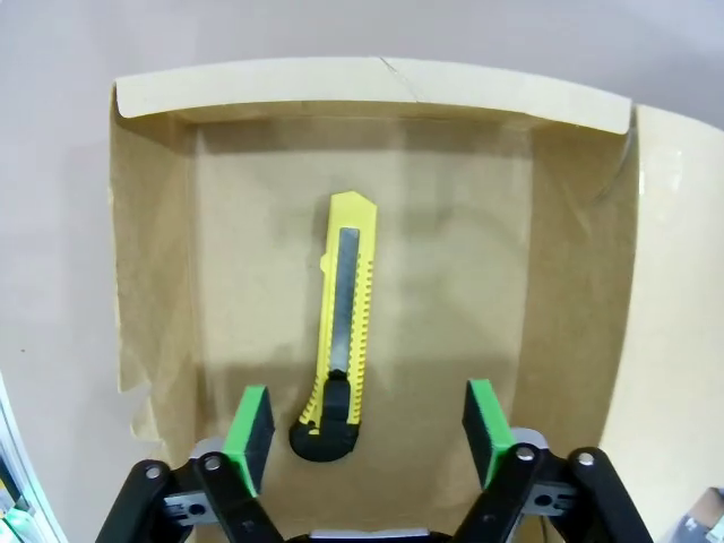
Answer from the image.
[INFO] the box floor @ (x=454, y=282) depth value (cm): 21.2
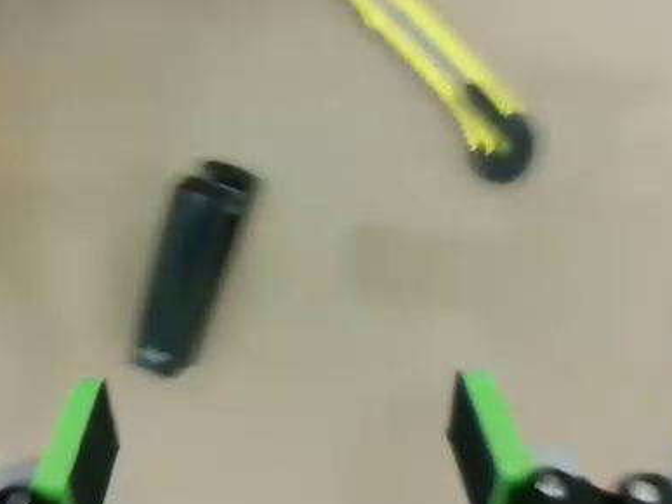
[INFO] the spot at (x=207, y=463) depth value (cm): 37.6
